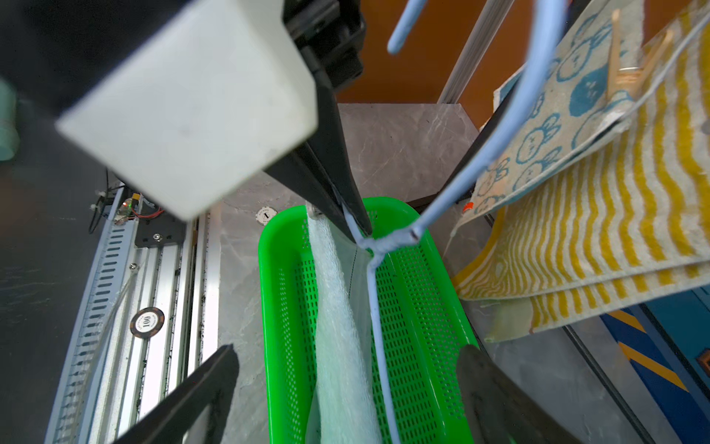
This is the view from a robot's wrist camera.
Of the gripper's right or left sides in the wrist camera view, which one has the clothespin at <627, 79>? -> right
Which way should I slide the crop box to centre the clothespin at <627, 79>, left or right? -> right
